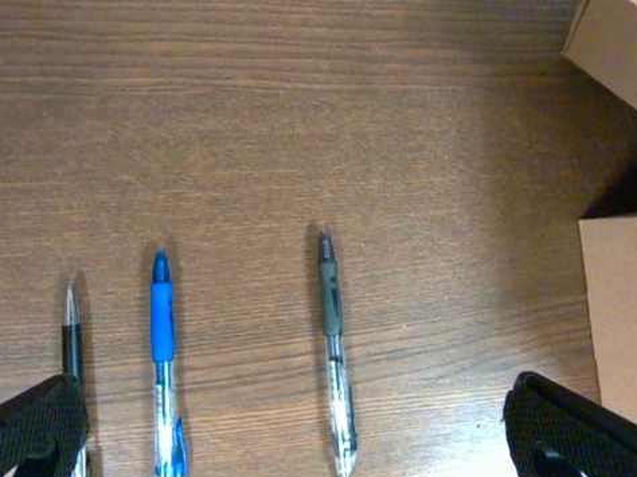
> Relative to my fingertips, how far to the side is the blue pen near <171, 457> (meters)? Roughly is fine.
left by 0.07
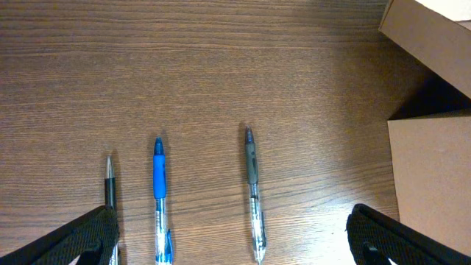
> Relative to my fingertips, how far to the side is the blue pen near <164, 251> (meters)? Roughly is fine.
left by 0.07
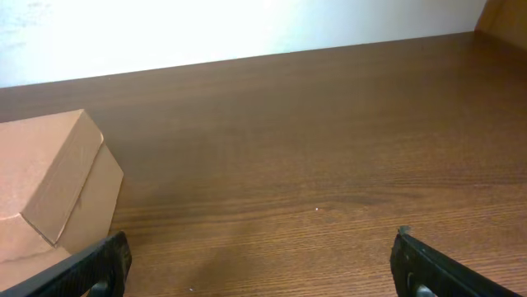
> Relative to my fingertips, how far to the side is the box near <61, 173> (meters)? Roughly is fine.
left by 0.17
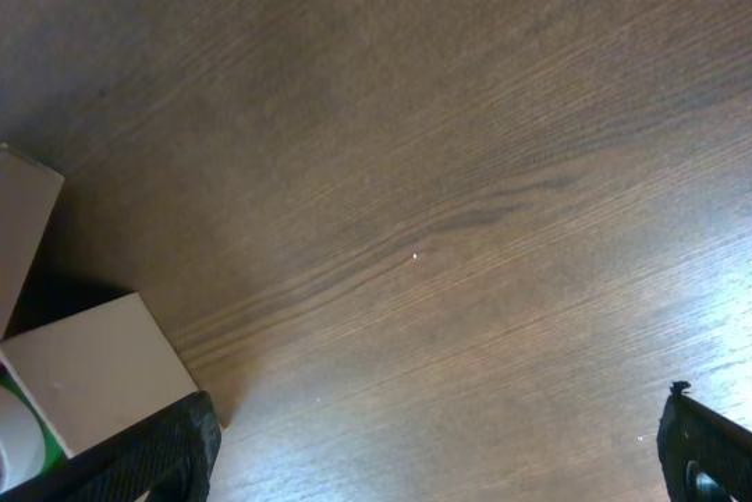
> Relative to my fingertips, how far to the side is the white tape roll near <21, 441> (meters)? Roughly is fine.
left by 0.31
